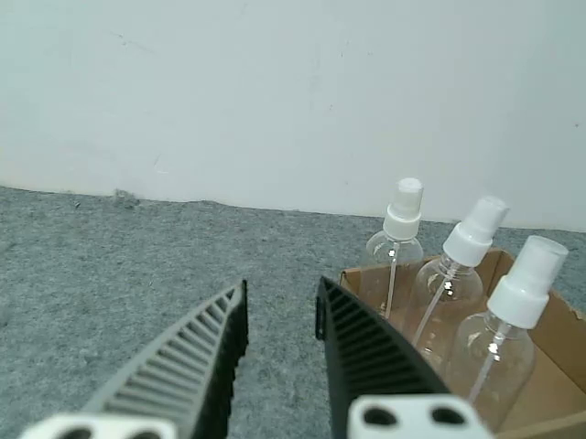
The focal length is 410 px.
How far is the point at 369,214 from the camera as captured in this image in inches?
25.25

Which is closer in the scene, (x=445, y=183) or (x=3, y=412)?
(x=3, y=412)

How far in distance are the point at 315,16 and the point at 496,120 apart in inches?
10.74

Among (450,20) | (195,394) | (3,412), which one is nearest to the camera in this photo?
(195,394)

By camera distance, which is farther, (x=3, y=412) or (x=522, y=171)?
(x=522, y=171)

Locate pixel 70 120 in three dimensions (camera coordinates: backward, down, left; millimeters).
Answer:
(-592, -146, 316)

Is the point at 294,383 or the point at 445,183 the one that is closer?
the point at 294,383

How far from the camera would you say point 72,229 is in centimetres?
54.4

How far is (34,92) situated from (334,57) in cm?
41.4

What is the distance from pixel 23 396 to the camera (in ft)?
1.13

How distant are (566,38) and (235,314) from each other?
21.99 inches

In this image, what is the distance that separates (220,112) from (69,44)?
207 mm

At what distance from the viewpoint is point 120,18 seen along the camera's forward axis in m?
0.51

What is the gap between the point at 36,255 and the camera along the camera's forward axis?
493mm

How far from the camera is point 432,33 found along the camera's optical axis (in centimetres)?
49.7

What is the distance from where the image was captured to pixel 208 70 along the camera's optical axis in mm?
541

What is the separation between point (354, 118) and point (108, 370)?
0.42 m

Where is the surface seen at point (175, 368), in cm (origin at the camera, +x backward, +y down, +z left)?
(-9.2, 3.2, 2.6)

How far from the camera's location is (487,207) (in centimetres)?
25.8

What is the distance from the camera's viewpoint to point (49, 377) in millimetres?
362

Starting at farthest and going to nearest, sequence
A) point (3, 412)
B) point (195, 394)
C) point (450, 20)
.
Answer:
1. point (450, 20)
2. point (3, 412)
3. point (195, 394)

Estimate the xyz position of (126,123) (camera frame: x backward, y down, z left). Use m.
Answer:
(-0.590, -0.140, 0.235)

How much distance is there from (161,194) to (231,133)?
0.516 ft
